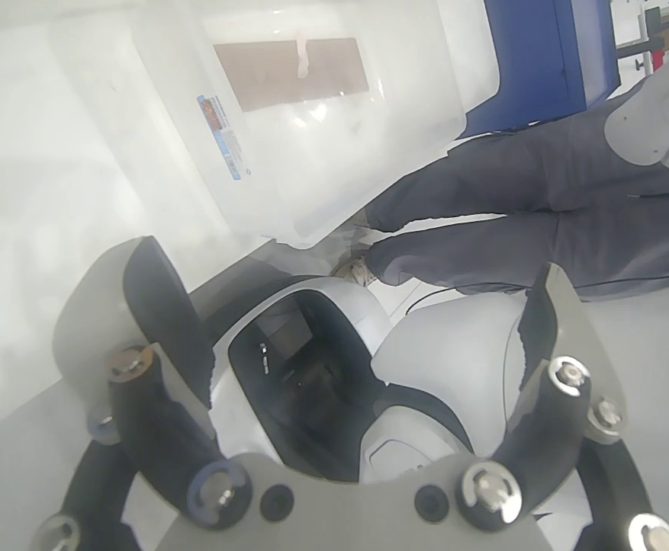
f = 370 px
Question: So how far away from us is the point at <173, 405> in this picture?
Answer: Roughly 7.6 centimetres

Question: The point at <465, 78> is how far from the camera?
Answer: Roughly 61.1 centimetres

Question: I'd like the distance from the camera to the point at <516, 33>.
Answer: Roughly 70.5 centimetres

